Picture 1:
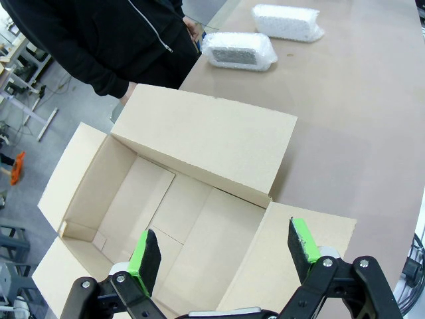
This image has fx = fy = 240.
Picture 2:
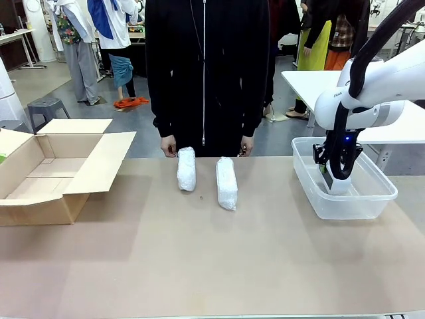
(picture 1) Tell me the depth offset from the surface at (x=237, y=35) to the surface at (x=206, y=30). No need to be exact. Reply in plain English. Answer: Along the optical axis, the surface at (x=206, y=30) is offset behind the surface at (x=237, y=35) by 1653 millimeters.
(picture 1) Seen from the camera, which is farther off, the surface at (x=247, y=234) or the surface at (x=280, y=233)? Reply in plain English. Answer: Of the surface at (x=247, y=234) and the surface at (x=280, y=233), the one with the larger depth is the surface at (x=247, y=234).
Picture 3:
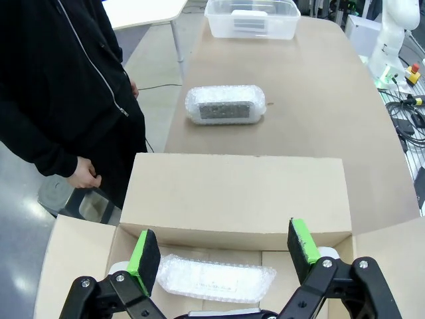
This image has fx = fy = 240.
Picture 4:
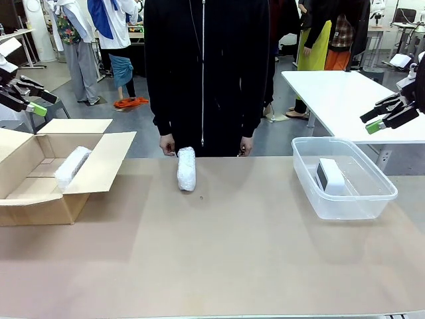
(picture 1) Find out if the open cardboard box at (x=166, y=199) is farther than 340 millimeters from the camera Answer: Yes.
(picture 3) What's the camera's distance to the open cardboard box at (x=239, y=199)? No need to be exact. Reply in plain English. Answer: In camera coordinates, the open cardboard box at (x=239, y=199) has a depth of 338 millimeters.
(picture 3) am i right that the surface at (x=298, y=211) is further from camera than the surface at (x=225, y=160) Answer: No.
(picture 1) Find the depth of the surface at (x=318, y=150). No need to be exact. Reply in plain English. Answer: Looking through the camera, the surface at (x=318, y=150) is about 413 millimeters away.
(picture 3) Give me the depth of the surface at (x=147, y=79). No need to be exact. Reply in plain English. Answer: Looking through the camera, the surface at (x=147, y=79) is about 2164 millimeters away.
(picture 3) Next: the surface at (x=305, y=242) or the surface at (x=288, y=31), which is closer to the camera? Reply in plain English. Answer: When the surface at (x=305, y=242) and the surface at (x=288, y=31) are compared by distance to the camera, the closer is the surface at (x=305, y=242).
